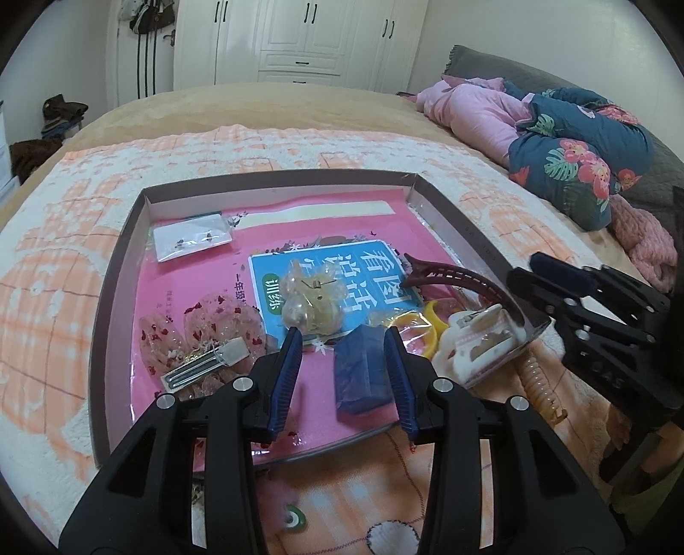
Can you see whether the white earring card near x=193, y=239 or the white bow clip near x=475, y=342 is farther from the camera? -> The white earring card.
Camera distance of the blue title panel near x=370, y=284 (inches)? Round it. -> Somewhere near 8 inches.
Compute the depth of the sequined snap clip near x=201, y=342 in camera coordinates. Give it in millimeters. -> Estimated at 113 millimeters.
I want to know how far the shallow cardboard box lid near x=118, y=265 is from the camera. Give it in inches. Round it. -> It's roughly 5 inches from the lens.
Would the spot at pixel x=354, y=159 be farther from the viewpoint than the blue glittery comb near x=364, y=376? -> yes
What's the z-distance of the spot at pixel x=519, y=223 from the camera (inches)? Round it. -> Somewhere near 14 inches.
